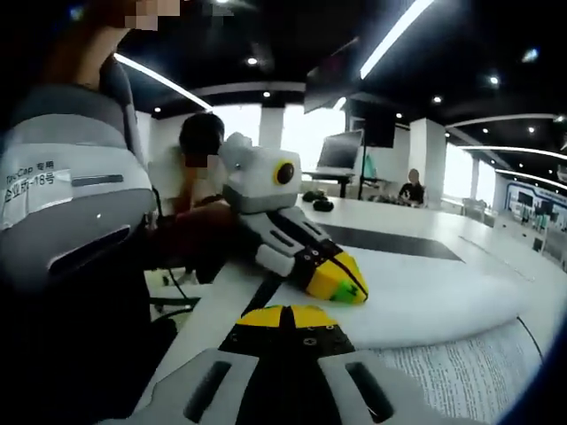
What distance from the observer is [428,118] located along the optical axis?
307.2 cm

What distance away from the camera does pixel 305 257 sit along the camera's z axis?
0.526ft

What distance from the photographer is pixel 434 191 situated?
343.2cm

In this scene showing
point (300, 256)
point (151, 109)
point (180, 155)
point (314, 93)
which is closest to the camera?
point (300, 256)

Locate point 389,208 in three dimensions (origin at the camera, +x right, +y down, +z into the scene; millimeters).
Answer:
(428, -41, 699)

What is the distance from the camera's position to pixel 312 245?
0.186m

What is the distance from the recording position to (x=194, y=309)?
13.3cm

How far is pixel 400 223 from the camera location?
0.474m

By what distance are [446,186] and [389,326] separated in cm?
519.3

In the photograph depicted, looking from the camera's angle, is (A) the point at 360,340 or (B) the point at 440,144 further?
(B) the point at 440,144

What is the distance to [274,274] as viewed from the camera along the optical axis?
0.665 ft

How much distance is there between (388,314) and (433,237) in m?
0.362

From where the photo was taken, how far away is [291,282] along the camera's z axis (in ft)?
0.597

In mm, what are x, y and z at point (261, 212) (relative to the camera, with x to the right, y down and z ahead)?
(-27, -6, 203)

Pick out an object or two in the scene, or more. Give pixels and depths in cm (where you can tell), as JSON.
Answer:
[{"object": "bound document", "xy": [469, 363]}, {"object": "seated person", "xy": [411, 188]}, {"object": "monitor", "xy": [341, 152], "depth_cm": 96.5}, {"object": "long white table", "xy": [496, 239]}]

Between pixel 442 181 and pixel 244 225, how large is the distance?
5.075 m

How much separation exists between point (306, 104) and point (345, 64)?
1.482 feet

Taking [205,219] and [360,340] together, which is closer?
[360,340]
